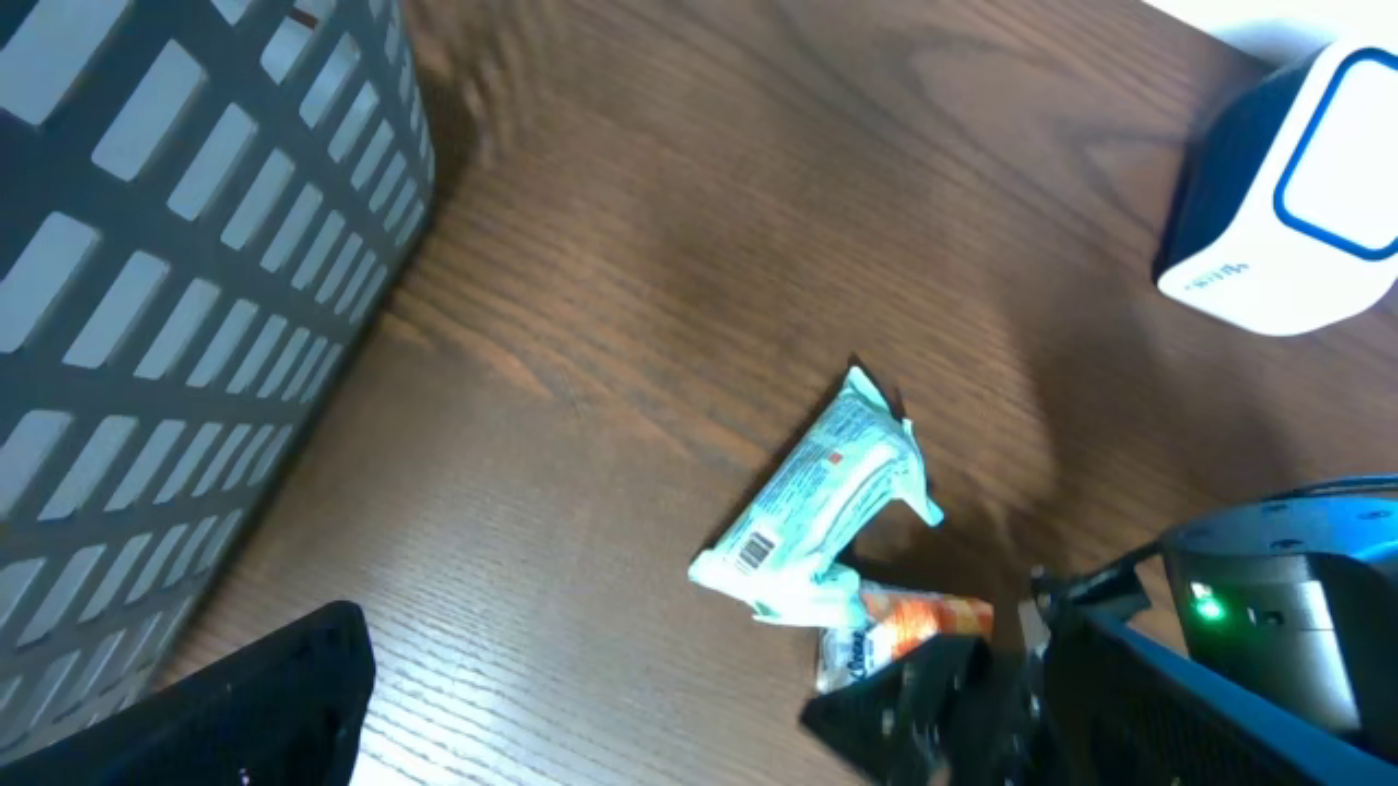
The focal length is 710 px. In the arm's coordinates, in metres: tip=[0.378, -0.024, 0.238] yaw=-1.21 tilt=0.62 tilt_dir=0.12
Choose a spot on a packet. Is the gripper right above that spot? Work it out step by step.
Packet: pixel (852, 468)
Spot straight below the gripper: (614, 538)
Error right in the image ≈ 0.103 m
Error up in the image ≈ 0.032 m
Image right, in the arm's axes = (cos(yaw), sin(yaw)) = (cos(-1.21), sin(-1.21)) = (0.353, -0.936)
Image up, in the arm's axes = (-sin(yaw), cos(yaw)) = (0.936, 0.353)
Move = error right × image right + error up × image up = 0.103 × (0.353, -0.936) + 0.032 × (0.936, 0.353) = (0.066, -0.085) m
Target = tip + move = (0.378, -0.024) + (0.066, -0.085) = (0.444, -0.109) m
Length of the move = √(0.066² + (-0.085)²) = 0.108 m
Lined up (within 0.02 m)? 0.108 ≥ 0.02, so no
